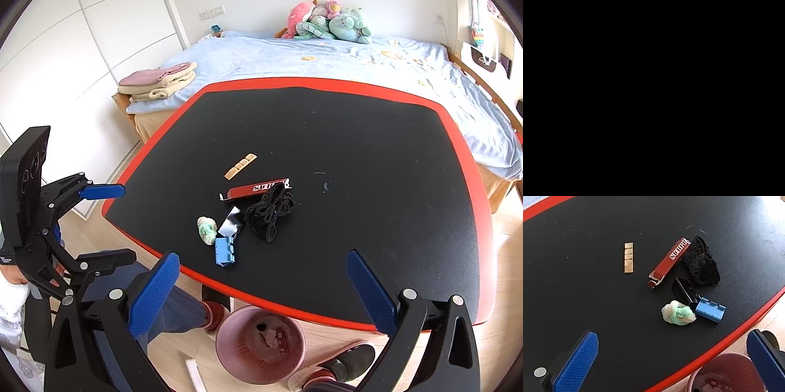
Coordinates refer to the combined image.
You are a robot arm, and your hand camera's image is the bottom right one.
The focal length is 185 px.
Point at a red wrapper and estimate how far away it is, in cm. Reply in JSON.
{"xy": [668, 262], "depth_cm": 24.5}
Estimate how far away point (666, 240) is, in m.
0.29
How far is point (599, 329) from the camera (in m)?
0.20
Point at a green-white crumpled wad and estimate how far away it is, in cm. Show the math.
Pixel: (678, 313)
Endpoints: (663, 307), (693, 321)
Size in the image = sqrt((693 - 663)^2 + (321 - 307)^2) = 33 px
True size ≈ 3.8 cm
Depth = focal length * true size / size in the image = 185 * 3.8 / 33 = 21.3 cm
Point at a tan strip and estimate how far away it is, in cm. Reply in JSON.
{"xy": [628, 258], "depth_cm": 26.1}
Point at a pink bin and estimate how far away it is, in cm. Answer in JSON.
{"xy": [725, 391], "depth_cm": 53.1}
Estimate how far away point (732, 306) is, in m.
0.23
